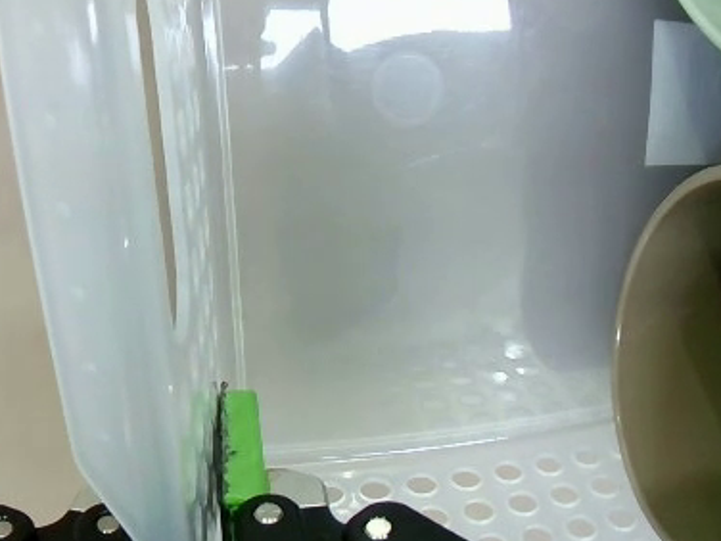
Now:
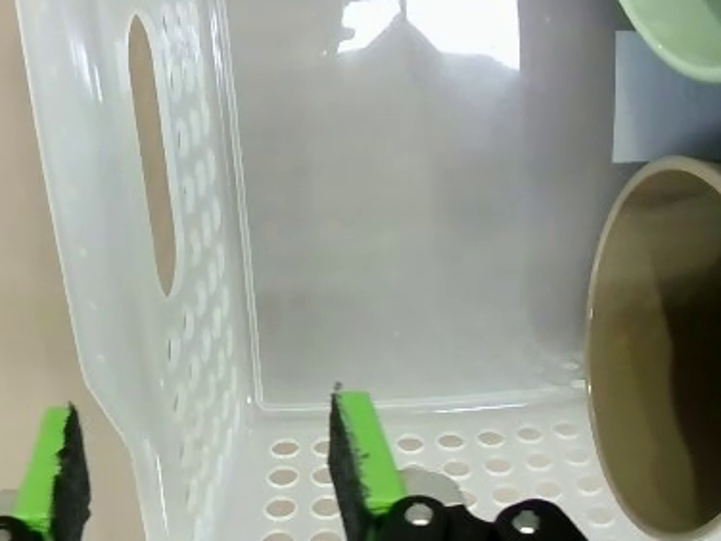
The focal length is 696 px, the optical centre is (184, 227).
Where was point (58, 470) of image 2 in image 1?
on the gripper
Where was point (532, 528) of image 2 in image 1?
on the gripper
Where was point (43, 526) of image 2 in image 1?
on the gripper
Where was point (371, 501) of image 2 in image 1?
on the gripper
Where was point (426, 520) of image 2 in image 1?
on the gripper
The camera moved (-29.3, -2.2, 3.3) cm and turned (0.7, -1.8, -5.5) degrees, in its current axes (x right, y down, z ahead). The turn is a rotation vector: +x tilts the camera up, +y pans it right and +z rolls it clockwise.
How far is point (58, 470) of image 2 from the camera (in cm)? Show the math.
In image 1: it moves with the camera, so can't triangulate
Estimated depth ~ 11.8 cm
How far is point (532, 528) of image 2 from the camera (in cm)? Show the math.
In image 1: it moves with the camera, so can't triangulate
Estimated depth ~ 8.9 cm
